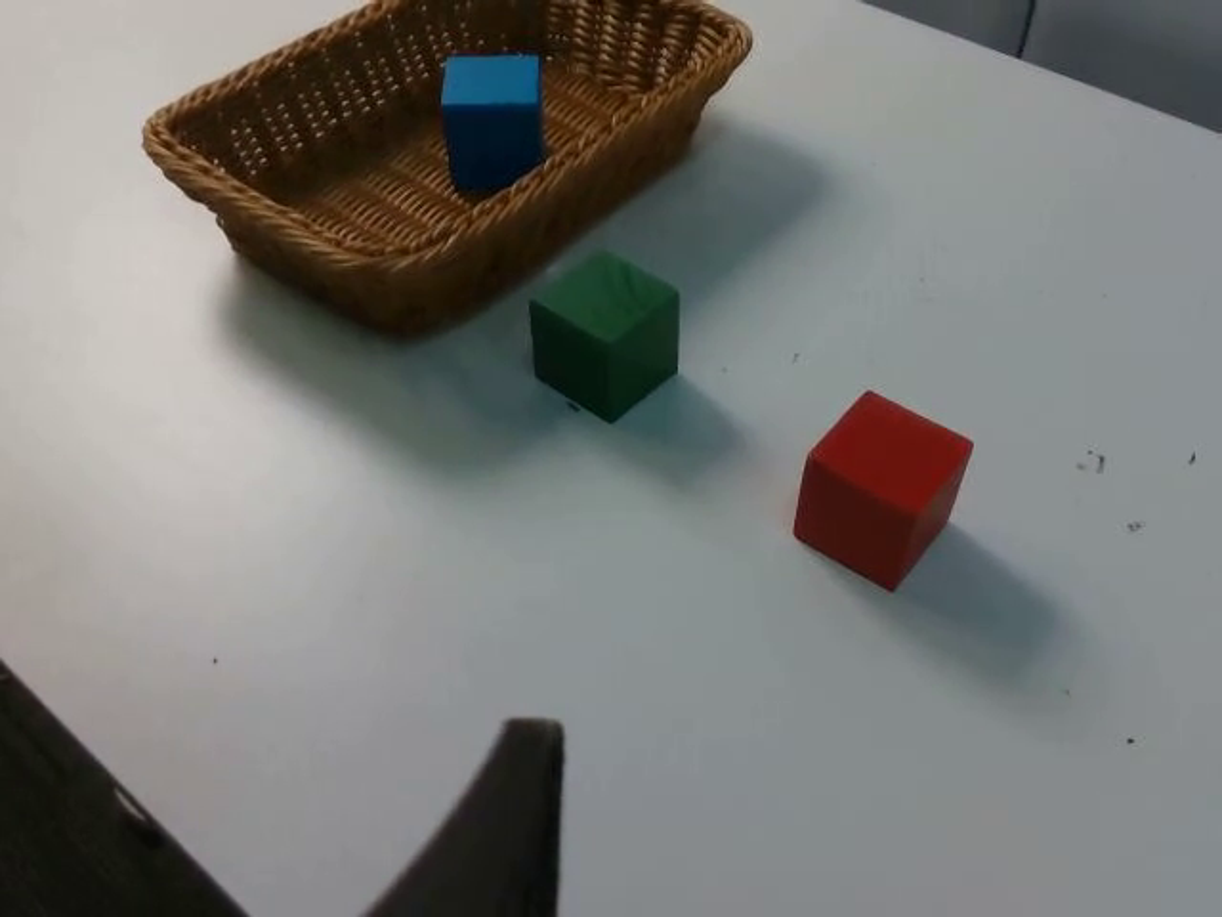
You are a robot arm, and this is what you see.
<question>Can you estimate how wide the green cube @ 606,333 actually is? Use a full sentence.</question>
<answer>The width across the green cube @ 606,333 works out to 8.0 centimeters.</answer>
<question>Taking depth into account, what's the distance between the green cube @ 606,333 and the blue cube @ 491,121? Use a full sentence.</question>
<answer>The straight-line distance between the green cube @ 606,333 and the blue cube @ 491,121 is 17.1 centimeters.</answer>
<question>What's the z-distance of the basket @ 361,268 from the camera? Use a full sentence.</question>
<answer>The camera sees the basket @ 361,268 at a depth of 50.7 centimeters.</answer>
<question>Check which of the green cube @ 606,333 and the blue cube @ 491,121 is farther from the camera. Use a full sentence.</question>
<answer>When the green cube @ 606,333 and the blue cube @ 491,121 are compared by camera distance, the farther is the blue cube.</answer>
